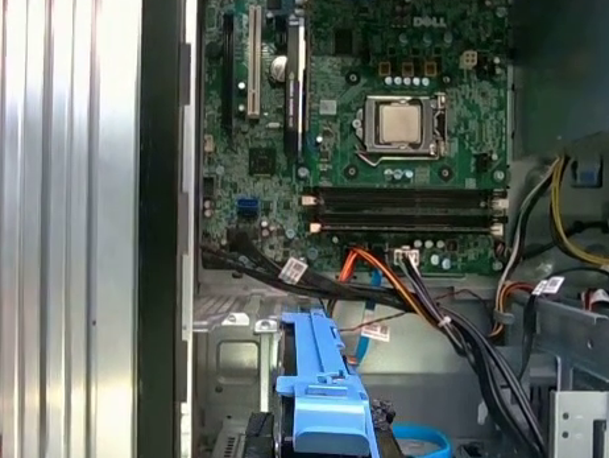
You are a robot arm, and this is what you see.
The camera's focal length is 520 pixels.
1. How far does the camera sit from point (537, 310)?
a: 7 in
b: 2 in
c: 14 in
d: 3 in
c
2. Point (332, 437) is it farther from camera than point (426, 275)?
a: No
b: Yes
a
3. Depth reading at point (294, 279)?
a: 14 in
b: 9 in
a
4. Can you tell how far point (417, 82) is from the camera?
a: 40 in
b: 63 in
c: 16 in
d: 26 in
c
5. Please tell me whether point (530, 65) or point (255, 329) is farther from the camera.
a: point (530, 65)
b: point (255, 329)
a
